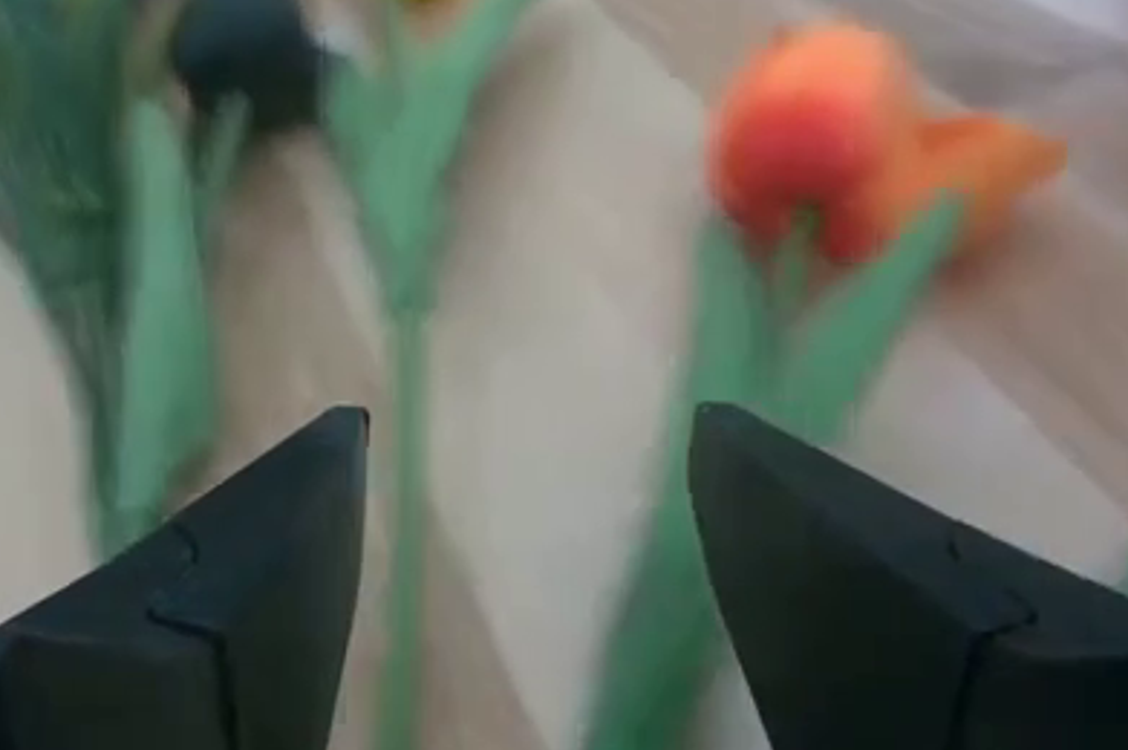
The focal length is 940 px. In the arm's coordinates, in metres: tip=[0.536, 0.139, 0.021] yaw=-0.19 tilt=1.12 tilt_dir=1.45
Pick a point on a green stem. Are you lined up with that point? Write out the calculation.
Green stem: at (396, 711)
Going straight down, the gripper lands at: (549, 576)
Error right in the picture ≈ -0.022 m
Error up in the picture ≈ -0.017 m
Picture right, in the arm's axes = (cos(yaw), sin(yaw)) = (cos(-0.19), sin(-0.19)) = (0.982, -0.189)
Picture up, in the arm's axes = (-sin(yaw), cos(yaw)) = (0.189, 0.982)
Move = error right * picture right + error up * picture up = -0.022 * (0.982, -0.189) + (-0.017) * (0.189, 0.982) = (-0.025, -0.013) m
Goal = tip + move = (0.536, 0.139) + (-0.025, -0.013) = (0.511, 0.126) m
Length of the move = sqrt((-0.025)^2 + (-0.013)^2) = 0.028 m
Lined up (within 0.02 m)? 0.028 >= 0.02, so no
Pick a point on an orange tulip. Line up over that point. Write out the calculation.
Orange tulip: at (826, 145)
Going straight down, the gripper lands at: (549, 576)
Error right in the picture ≈ 0.051 m
Error up in the picture ≈ 0.057 m
Picture right, in the arm's axes = (cos(yaw), sin(yaw)) = (cos(-0.19), sin(-0.19)) = (0.982, -0.189)
Picture up, in the arm's axes = (-sin(yaw), cos(yaw)) = (0.189, 0.982)
Move = error right * picture right + error up * picture up = 0.051 * (0.982, -0.189) + 0.057 * (0.189, 0.982) = (0.061, 0.046) m
Goal = tip + move = (0.536, 0.139) + (0.061, 0.046) = (0.597, 0.185) m
Length of the move = sqrt(0.061^2 + 0.046^2) = 0.076 m
Lined up before moving (within 0.02 m)? 0.076 >= 0.02, so no
